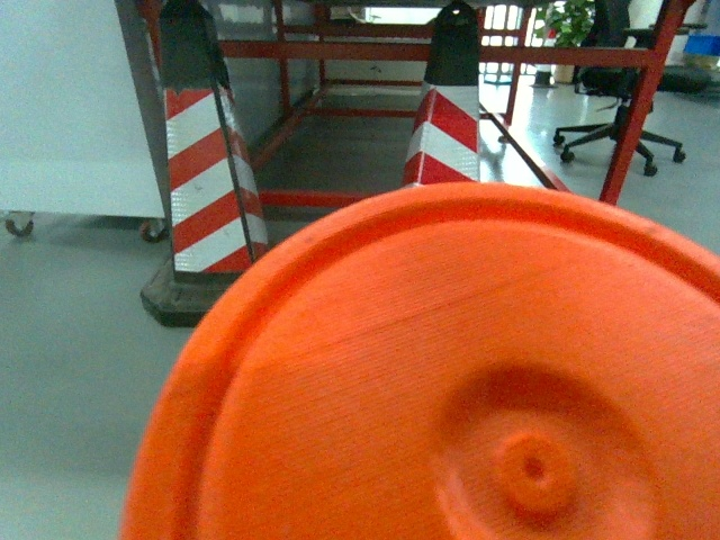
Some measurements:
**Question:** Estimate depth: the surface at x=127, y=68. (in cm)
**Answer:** 113.8

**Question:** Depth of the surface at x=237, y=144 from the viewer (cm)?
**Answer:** 101.7

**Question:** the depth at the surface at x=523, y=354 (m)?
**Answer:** 0.088

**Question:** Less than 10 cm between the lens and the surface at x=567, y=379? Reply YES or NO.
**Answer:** YES.

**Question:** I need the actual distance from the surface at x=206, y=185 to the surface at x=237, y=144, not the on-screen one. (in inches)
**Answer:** 4.7

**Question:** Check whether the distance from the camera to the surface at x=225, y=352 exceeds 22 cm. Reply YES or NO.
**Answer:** NO.

